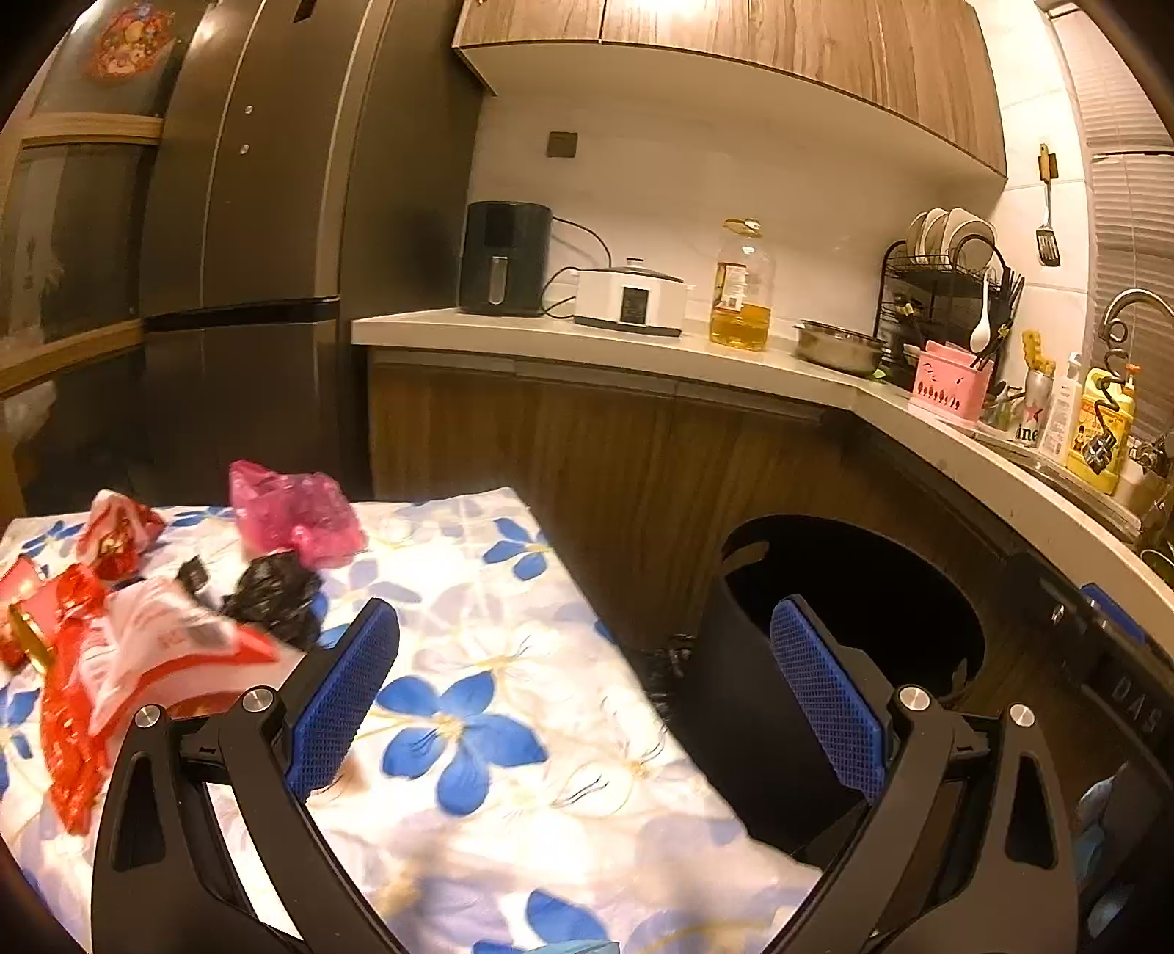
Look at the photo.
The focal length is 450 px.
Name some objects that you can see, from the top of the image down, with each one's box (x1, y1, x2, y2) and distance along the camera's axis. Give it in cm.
black air fryer: [459, 201, 552, 316], 101.1 cm
cooking oil bottle: [710, 218, 775, 352], 102.0 cm
black dish rack: [872, 236, 1013, 390], 108.5 cm
metal pan: [795, 321, 885, 377], 99.8 cm
pink utensil holder: [910, 341, 994, 424], 63.6 cm
pink plastic bag: [229, 460, 366, 569], 32.0 cm
black trash bin: [672, 515, 985, 857], 24.5 cm
black plastic bag: [222, 551, 321, 651], 19.6 cm

